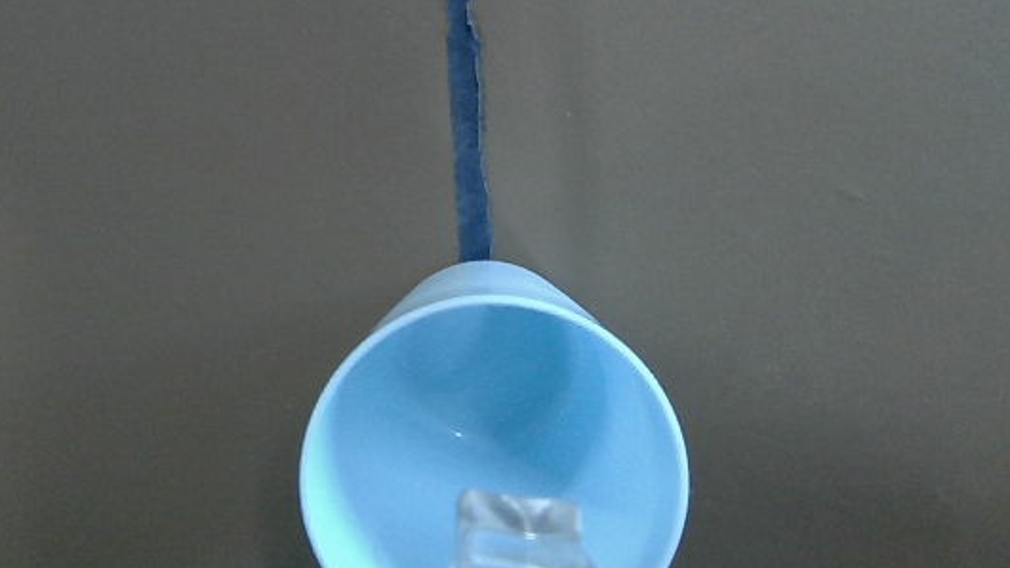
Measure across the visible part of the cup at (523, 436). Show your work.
Real size ≈ 7.4 cm
Edges: (304, 445), (679, 430)
Apparent size = √((679 − 304)² + (445 − 430)²) = 375 px
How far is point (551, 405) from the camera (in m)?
0.249
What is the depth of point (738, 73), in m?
0.247
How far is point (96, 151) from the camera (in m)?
0.255
